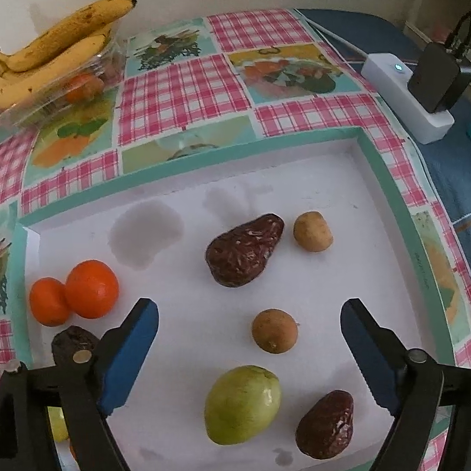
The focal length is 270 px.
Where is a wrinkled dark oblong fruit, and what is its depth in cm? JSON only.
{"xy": [238, 256], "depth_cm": 14.7}
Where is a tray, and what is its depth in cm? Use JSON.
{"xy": [175, 205], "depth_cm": 18.8}
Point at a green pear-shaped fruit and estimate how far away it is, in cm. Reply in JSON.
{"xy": [242, 403], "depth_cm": 11.1}
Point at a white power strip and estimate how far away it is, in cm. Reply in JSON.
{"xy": [382, 70], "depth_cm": 21.5}
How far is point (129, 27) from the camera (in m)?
0.283
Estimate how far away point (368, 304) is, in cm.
16.0
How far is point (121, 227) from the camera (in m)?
0.183
